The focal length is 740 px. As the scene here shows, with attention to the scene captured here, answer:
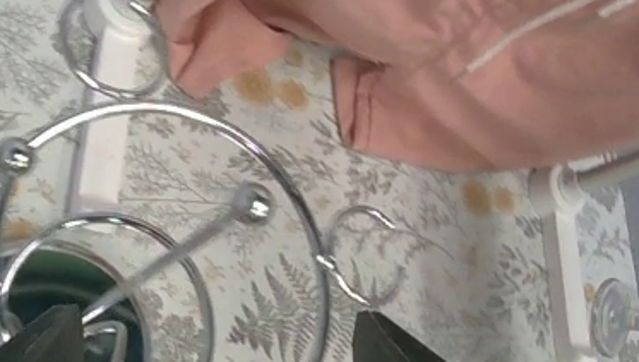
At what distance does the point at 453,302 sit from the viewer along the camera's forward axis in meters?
0.69

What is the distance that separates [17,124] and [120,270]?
12.6 cm

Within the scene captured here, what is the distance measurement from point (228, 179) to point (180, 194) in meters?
0.05

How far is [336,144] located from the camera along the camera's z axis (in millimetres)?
671

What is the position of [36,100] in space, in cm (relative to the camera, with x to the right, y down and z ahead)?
(-20.5, -5.8, 51.6)

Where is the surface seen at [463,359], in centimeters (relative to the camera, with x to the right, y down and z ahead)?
(12.8, 16.2, 67.8)

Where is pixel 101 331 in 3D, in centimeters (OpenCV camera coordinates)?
(-14.3, 9.9, 46.4)

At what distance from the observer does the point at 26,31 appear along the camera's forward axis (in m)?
0.53

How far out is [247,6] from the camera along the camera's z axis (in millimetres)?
594

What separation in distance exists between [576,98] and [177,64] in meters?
0.33

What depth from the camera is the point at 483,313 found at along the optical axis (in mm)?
710

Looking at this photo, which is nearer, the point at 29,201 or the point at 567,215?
the point at 29,201

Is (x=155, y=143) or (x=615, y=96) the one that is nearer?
(x=155, y=143)

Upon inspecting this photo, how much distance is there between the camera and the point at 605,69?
0.60m

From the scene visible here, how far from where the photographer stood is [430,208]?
71.5 centimetres

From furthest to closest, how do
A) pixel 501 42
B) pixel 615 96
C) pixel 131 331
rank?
1. pixel 615 96
2. pixel 501 42
3. pixel 131 331

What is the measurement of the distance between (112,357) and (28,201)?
0.12 meters

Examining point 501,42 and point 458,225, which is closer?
point 501,42

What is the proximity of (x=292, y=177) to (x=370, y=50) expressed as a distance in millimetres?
121

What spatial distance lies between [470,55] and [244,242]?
23.0 centimetres

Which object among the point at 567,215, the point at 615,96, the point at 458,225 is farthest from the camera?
the point at 567,215

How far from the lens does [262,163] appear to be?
61.5cm

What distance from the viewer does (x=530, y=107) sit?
25.63 inches
